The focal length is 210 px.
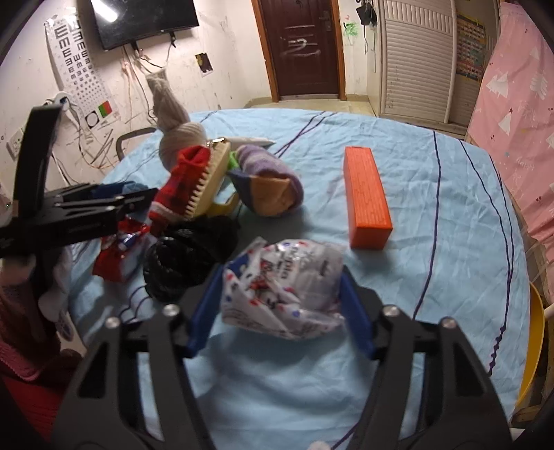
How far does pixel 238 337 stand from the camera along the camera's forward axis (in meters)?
0.105

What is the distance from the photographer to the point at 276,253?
0.103 meters

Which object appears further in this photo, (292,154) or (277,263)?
(292,154)

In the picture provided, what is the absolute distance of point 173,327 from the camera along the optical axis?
0.064m

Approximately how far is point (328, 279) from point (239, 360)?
0.066 meters

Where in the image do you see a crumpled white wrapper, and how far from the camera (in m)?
(284, 287), 0.093 m

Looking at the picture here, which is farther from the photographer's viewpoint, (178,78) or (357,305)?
(178,78)

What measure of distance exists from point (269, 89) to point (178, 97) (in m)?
1.431

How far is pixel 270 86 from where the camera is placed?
2.208 meters

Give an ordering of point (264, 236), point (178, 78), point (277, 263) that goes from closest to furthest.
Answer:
point (277, 263)
point (264, 236)
point (178, 78)

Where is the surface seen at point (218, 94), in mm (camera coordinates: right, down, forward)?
(-582, -1150, 1685)

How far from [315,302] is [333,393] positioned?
0.050 metres

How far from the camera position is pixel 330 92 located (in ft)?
7.153

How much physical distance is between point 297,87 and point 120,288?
2.661 metres

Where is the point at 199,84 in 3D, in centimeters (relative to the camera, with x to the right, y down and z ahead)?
(-65.8, -109.1, 139.6)

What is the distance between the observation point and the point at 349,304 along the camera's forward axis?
8.5cm

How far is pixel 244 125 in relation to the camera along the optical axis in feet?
0.930

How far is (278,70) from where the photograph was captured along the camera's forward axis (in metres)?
2.075
